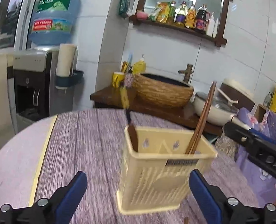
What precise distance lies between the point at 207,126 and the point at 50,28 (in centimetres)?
99.6

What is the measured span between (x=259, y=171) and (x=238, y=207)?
1.00 m

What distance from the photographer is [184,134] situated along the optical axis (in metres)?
0.26

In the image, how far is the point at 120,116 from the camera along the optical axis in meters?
0.62

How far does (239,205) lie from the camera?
58mm

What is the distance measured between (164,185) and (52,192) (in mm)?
223

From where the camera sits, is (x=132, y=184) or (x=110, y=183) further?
(x=110, y=183)

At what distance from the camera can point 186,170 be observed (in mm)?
201

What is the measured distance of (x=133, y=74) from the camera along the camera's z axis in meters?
1.08

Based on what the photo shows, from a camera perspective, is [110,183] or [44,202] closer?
[44,202]

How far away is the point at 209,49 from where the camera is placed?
1.02 meters

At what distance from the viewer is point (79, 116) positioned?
0.55 meters

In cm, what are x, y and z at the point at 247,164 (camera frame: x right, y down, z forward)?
(61.1, 26.8, 62.2)

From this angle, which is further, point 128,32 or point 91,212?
point 128,32

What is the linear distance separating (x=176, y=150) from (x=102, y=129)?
0.30m

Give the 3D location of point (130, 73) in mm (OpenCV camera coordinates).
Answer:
(-60, -287, 1086)

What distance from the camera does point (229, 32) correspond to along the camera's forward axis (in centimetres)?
92.3
